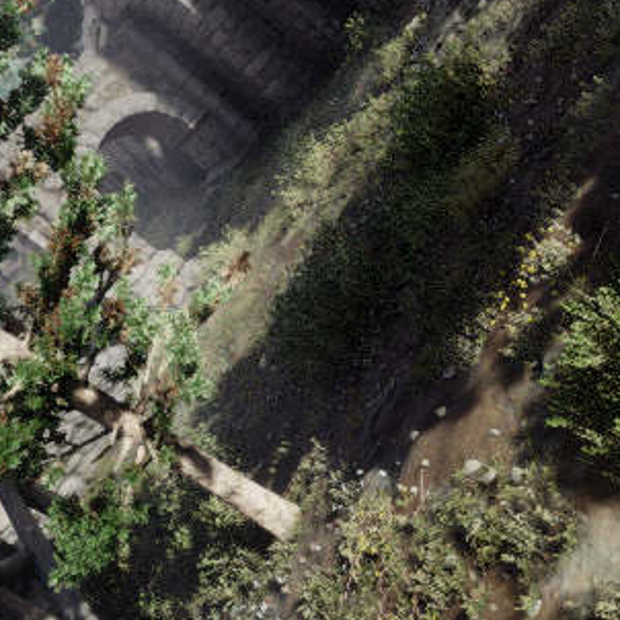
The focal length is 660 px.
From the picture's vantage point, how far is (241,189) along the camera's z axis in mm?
18140

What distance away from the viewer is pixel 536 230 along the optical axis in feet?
19.0

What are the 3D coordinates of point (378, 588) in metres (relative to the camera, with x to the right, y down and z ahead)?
(0.46, 2.04, 5.46)

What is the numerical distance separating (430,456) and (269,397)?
447cm

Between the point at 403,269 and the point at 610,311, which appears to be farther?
the point at 403,269

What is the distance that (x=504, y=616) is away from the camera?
4.44 meters

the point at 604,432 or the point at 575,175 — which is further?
the point at 575,175

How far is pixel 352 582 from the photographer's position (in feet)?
19.6

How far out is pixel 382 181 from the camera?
32.2 ft

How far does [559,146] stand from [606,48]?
101 cm

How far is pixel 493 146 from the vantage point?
22.6 feet

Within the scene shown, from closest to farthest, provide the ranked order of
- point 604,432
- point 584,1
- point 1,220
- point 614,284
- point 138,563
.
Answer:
point 604,432 → point 614,284 → point 1,220 → point 584,1 → point 138,563

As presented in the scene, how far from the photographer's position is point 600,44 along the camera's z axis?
599 centimetres

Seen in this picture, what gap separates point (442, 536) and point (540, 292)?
1918 mm

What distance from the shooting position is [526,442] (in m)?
4.83

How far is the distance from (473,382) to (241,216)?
1273cm

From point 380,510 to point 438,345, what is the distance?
1495 mm

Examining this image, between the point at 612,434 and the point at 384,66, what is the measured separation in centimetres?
942

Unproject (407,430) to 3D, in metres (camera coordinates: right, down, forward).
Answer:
(0.82, 1.01, 6.29)

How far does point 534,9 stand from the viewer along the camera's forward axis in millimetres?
7821

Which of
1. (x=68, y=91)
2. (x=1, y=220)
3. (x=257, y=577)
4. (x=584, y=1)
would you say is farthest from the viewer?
(x=257, y=577)

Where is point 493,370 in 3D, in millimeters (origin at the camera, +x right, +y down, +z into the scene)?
(1356, 409, 5409)

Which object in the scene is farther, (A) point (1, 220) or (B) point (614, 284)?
(A) point (1, 220)
